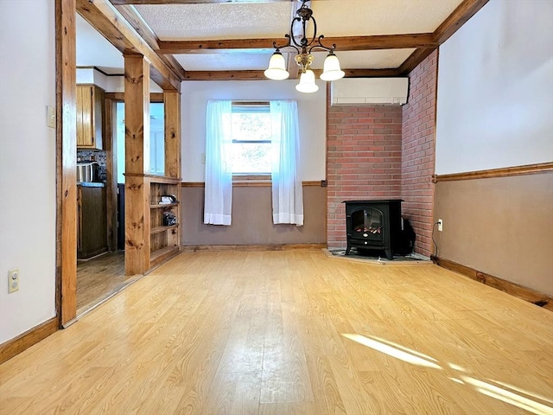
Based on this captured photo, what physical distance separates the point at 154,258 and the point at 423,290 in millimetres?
2599

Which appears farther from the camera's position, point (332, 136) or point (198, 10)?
point (332, 136)

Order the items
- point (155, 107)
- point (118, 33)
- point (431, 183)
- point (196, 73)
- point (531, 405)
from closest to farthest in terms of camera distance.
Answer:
point (531, 405), point (118, 33), point (431, 183), point (196, 73), point (155, 107)

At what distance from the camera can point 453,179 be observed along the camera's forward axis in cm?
333

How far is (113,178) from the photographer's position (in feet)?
15.5

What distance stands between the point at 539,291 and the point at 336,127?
9.85 ft

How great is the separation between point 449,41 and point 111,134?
13.9 feet

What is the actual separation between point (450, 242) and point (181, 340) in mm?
2769

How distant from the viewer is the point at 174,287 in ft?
9.20

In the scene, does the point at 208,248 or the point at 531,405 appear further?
the point at 208,248

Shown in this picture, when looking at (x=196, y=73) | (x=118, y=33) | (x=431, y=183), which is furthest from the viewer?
(x=196, y=73)

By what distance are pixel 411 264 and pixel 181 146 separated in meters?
3.23

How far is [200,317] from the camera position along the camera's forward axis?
82.0 inches

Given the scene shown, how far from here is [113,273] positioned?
10.9ft

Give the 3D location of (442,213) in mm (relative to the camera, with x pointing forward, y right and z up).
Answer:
(3533, 1715, -58)

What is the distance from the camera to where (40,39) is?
1800 millimetres

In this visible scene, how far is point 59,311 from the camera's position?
6.30ft

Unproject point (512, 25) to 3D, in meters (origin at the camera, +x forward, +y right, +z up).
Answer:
(2.51, 1.73, 1.33)

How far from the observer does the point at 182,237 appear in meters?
4.66

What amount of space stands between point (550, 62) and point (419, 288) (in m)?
1.76

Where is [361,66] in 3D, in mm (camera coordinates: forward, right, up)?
(4355, 1082, 1796)

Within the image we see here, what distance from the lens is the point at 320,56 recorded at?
398 cm

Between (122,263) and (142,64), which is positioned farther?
(122,263)
